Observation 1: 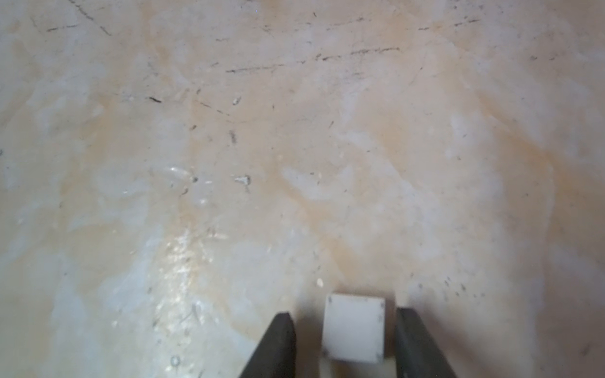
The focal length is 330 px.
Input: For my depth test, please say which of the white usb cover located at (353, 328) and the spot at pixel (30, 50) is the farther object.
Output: the spot at pixel (30, 50)
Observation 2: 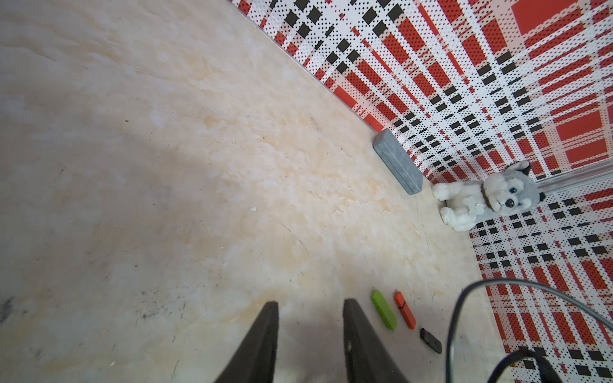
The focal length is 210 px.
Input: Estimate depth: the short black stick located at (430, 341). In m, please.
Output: 0.372 meters
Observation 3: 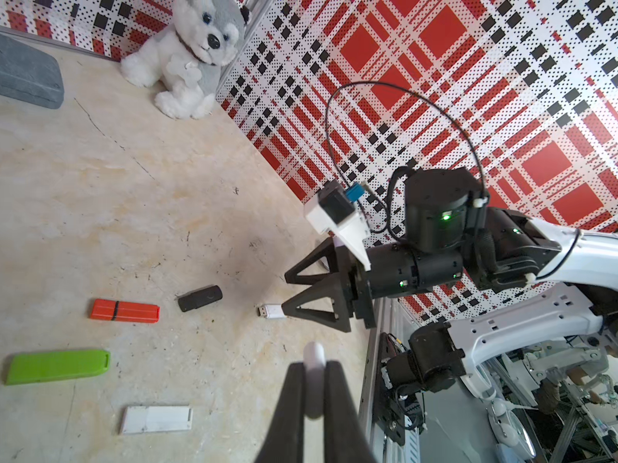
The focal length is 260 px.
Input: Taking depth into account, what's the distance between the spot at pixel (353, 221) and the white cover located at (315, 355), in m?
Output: 0.172 meters
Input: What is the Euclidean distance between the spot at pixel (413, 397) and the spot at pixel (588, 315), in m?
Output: 0.306 meters
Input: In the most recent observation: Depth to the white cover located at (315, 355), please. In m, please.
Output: 0.101 meters
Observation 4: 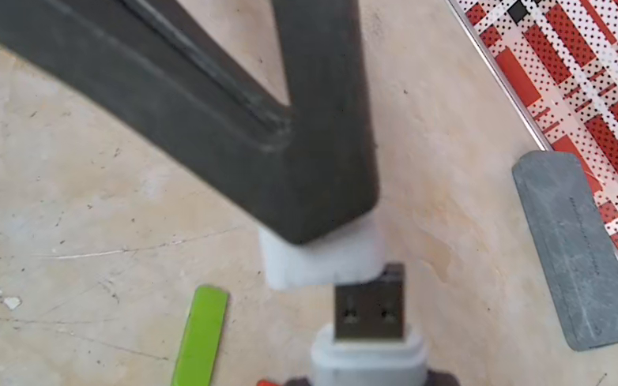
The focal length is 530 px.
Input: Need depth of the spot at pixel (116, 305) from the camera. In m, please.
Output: 0.314 meters
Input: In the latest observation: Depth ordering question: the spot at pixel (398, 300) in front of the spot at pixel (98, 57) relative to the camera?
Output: no
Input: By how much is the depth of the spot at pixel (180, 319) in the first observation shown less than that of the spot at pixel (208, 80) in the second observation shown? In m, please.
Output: 0.170 meters
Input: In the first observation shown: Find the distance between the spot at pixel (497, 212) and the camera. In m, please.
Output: 0.105 meters
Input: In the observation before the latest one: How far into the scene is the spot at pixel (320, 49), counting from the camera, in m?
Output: 0.651 meters
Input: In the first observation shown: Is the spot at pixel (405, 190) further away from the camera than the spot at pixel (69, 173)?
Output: no
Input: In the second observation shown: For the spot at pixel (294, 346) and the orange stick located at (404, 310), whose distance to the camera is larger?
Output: the orange stick located at (404, 310)
